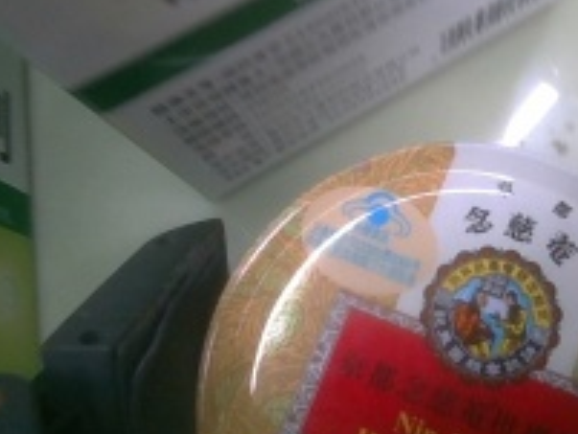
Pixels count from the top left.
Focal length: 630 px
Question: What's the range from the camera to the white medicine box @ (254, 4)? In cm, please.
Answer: 7.5 cm

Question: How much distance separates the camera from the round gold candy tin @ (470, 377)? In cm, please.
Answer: 8.0 cm

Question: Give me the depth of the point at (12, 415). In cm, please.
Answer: 6.4 cm

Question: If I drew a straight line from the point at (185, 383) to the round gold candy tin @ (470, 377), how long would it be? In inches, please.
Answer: 1.4 in

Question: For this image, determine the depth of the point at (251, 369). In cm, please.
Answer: 7.5 cm

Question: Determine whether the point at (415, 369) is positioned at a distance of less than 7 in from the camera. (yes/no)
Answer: Yes

